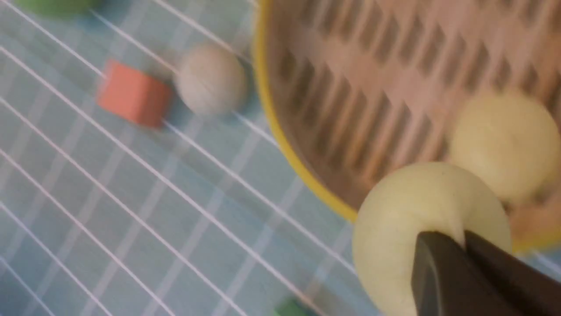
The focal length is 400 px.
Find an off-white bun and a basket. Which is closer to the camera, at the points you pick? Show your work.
Off-white bun: pixel (431, 198), depth ≈ 11.7 cm
Basket: pixel (373, 66), depth ≈ 25.5 cm
Depths: 11.7 < 25.5
Answer: off-white bun
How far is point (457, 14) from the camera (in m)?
0.241
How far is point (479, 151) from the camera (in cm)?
20.2
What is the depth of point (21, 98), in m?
0.366
